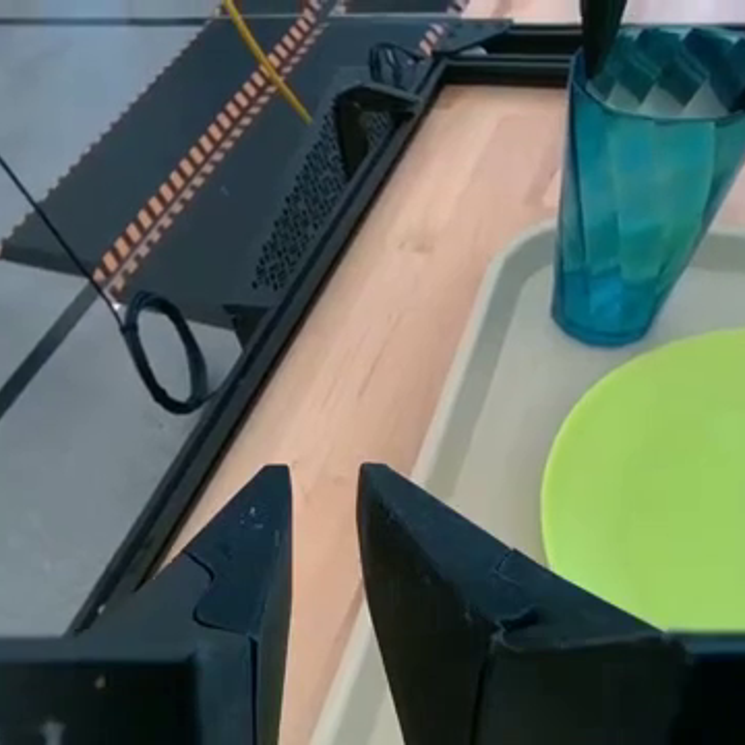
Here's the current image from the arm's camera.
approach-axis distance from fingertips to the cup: 211 mm
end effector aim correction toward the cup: right 156 mm and up 54 mm
